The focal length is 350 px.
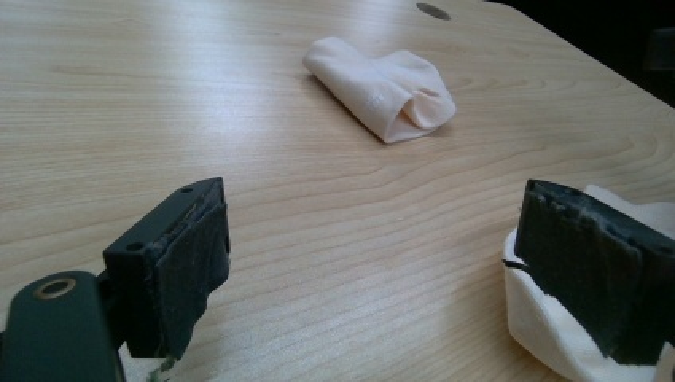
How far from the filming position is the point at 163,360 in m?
0.089

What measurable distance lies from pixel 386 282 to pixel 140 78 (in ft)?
0.546

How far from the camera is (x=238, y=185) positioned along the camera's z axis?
155 mm

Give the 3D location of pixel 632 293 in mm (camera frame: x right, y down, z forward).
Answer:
(53, 18, 61)

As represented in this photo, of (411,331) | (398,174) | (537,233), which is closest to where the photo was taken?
(537,233)

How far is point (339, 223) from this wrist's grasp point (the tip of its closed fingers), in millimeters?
45

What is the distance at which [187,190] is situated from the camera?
3.42 inches

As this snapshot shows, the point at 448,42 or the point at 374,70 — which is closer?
the point at 374,70

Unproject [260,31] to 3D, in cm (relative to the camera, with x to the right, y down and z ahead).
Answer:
(-5.9, -12.3, 26.4)

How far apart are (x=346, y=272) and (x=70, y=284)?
3.77 inches

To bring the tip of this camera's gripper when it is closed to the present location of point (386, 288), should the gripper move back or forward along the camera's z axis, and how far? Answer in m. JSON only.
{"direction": "forward", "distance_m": 0.027}

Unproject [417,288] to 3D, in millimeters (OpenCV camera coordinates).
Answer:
(34, 41, 145)

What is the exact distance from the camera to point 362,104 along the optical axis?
0.205 m

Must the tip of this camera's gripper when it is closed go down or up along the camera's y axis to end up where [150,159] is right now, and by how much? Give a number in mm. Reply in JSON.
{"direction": "up", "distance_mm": 21}

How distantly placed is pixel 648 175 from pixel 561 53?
0.926ft

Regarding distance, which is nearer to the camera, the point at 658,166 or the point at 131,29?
the point at 131,29

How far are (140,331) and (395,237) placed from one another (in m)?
0.115

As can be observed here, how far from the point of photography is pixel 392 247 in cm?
15.6

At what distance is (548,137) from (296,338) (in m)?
0.266

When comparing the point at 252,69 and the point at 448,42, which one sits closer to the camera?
the point at 252,69

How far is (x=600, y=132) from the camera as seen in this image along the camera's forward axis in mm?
321

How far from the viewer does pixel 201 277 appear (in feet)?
0.263

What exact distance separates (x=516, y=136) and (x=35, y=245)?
28.9 cm

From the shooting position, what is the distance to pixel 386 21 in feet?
1.192

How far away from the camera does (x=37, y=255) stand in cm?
11.1

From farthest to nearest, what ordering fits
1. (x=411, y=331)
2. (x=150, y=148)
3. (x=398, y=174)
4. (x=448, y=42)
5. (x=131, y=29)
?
(x=448, y=42)
(x=131, y=29)
(x=398, y=174)
(x=150, y=148)
(x=411, y=331)

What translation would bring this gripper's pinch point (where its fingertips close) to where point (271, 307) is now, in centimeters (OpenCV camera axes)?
(-3.3, 3.4, 0.8)
